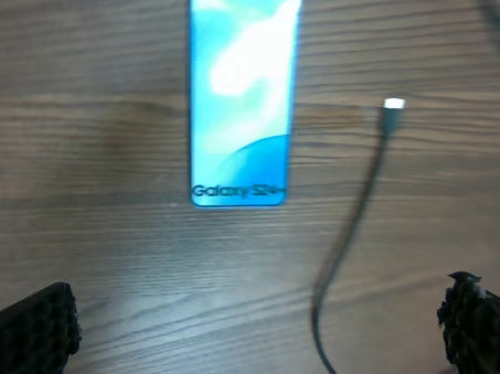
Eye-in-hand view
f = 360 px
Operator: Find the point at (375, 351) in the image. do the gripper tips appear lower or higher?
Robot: higher
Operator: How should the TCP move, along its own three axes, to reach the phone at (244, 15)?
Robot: 0.3 cm left; 6.3 cm up; 19.7 cm forward
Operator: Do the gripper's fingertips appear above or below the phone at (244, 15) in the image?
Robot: below
